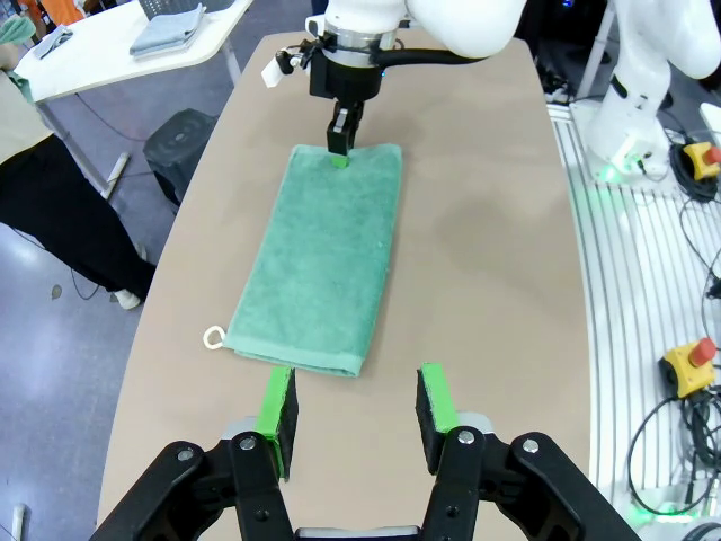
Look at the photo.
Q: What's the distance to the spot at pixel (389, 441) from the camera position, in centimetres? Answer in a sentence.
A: Measured from the camera, the spot at pixel (389, 441) is 42.1 cm away.
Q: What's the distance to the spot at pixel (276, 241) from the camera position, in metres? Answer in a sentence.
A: The spot at pixel (276, 241) lies at roughly 0.544 m from the camera.
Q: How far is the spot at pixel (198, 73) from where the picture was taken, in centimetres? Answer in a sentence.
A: The spot at pixel (198, 73) is at a depth of 222.1 cm.
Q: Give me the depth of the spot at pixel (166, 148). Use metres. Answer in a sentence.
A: The estimated depth of the spot at pixel (166, 148) from the camera is 1.279 m.
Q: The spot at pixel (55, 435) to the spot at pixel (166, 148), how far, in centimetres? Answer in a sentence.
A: The spot at pixel (55, 435) and the spot at pixel (166, 148) sit about 124.4 cm from each other.
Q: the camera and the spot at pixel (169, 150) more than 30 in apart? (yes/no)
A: Yes.
